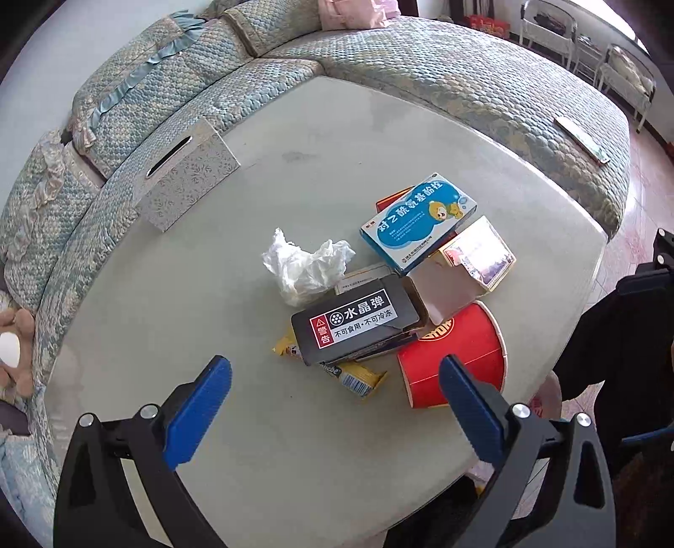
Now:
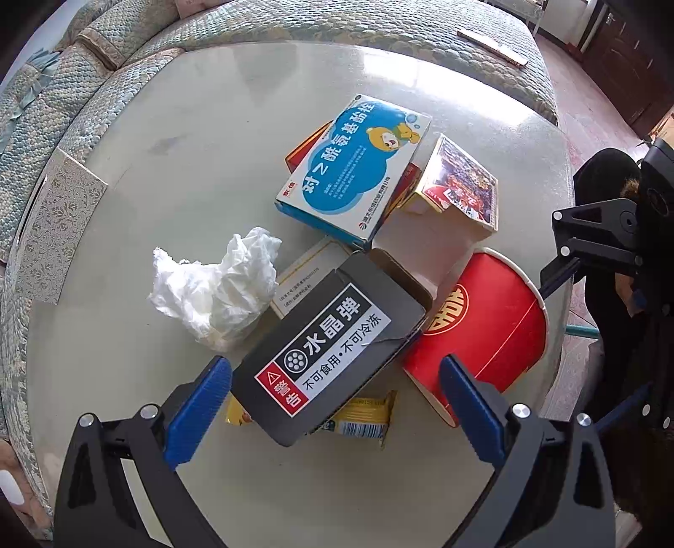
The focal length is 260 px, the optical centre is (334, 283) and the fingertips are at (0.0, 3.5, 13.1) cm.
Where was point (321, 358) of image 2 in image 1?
[351, 322]
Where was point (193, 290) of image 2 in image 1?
[291, 261]
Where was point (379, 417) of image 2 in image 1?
[369, 380]
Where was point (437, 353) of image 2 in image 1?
[419, 352]
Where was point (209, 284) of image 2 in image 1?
[302, 263]
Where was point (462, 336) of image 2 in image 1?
[439, 348]
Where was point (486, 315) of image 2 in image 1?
[460, 342]
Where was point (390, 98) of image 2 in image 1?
[466, 177]
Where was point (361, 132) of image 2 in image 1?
[426, 202]
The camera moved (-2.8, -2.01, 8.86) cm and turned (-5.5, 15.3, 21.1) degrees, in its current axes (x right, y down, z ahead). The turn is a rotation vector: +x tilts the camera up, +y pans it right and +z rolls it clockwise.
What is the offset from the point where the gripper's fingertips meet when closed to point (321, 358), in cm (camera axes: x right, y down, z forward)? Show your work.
Same point in image 1: (351, 322)
Lens distortion: small
Corrected for the turn = (351, 322) rotated by (5.5, -15.3, -21.1) degrees = (291, 302)
Parallax in y = 302 - 358 = -56 px
Pixels from centre = 302 - 283 = 19 px
Depth = (focal length * move down - pixels from centre * move ahead) / parallax = (260 * (-2.01) - 19 * 8.86) / (-56) = (-522.6 - 168.34) / (-56) = -690.94 / (-56) = 12.3 cm
Right of the camera ~ -0.6 cm
Down from the camera ~ 3.7 cm
From the fingertips = (right, down, depth) - fingertips = (-0.6, 3.7, 12.3) - (0.0, 3.5, 13.1) = (-0.6, 0.2, -0.8) cm
Between the fingers? yes
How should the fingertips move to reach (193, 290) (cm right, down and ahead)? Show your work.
Same point in image 1: (291, 261)
Lens distortion: large, but it has little effect on this depth
Corrected for the turn = (291, 261) rotated by (5.5, -15.3, -21.1) degrees = (205, 265)
Parallax in y = 265 - 290 = -25 px
Pixels from centre = 265 - 283 = -18 px
Depth = (focal length * move down - pixels from centre * move ahead) / parallax = (260 * (-2.01) - (-18) * 8.86) / (-25) = (-522.6 - (-159.48)) / (-25) = -363.12 / (-25) = 14.5 cm
Right of the camera ~ -8.8 cm
Down from the camera ~ 0.4 cm
From the fingertips = (right, down, depth) - fingertips = (-8.8, 0.4, 14.5) - (0.0, 3.5, 13.1) = (-8.8, -3.1, 1.4) cm
Between the fingers? no
